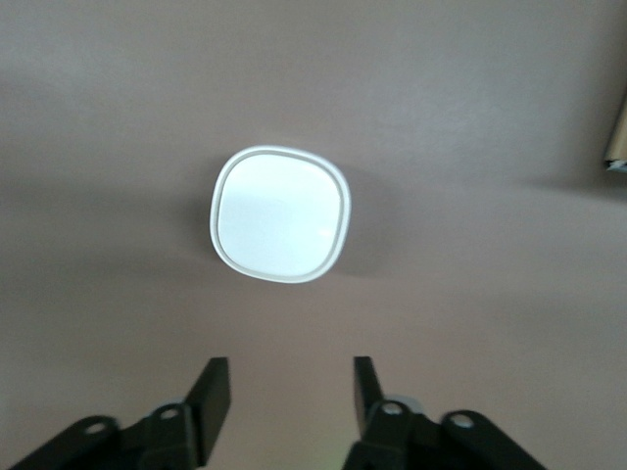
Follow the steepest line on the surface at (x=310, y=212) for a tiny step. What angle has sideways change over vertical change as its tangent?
88 degrees.
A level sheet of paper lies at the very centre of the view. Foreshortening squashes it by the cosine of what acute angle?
12 degrees.
